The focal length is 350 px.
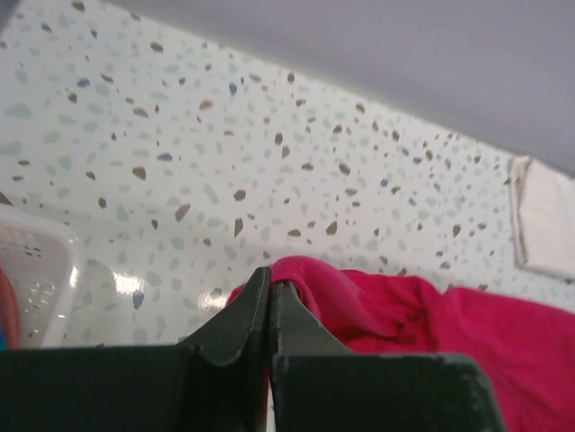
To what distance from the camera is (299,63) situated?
1.933ft

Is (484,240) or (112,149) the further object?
(484,240)

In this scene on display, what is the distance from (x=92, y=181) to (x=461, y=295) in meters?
0.446

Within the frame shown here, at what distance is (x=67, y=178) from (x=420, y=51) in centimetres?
53.3

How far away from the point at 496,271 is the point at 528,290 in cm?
7.0

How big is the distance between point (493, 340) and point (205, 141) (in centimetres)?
41.9

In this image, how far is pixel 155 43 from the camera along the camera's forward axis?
1.703 ft

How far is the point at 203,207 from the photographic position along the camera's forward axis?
1.513 ft

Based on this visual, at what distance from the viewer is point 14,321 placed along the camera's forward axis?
335 mm

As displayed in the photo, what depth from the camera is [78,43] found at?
48.3 centimetres

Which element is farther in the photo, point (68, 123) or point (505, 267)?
point (505, 267)

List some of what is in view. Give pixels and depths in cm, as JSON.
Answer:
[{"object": "pink t-shirt", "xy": [422, 316], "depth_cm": 37.2}]

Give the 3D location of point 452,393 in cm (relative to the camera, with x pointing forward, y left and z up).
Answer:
(3.1, -1.5, -1.6)

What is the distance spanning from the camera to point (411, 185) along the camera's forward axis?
58.2 centimetres

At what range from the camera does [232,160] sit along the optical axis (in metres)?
0.497

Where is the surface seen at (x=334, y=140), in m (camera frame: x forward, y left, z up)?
(0.562, -0.076, 0.119)

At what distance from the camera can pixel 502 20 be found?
0.480 m

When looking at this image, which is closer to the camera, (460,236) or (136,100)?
(136,100)
